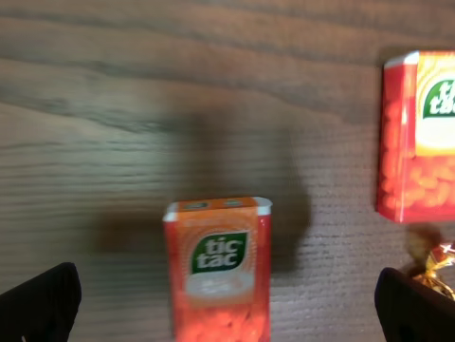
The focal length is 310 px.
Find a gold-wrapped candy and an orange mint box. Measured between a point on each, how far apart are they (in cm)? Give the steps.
Gold-wrapped candy: pixel (447, 255), depth ≈ 13.2 cm
Orange mint box: pixel (215, 228), depth ≈ 11.1 cm
Gap across the image ≈ 10.2 cm
Depth gap = 13.2 − 11.1 = 2.1 cm
Straight-line distance = √(gap across the image² + depth gap²) = √(10.2² + 2.1²) = 10.4 cm
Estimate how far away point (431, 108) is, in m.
0.114
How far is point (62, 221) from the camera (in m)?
0.121
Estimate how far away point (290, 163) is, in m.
0.126
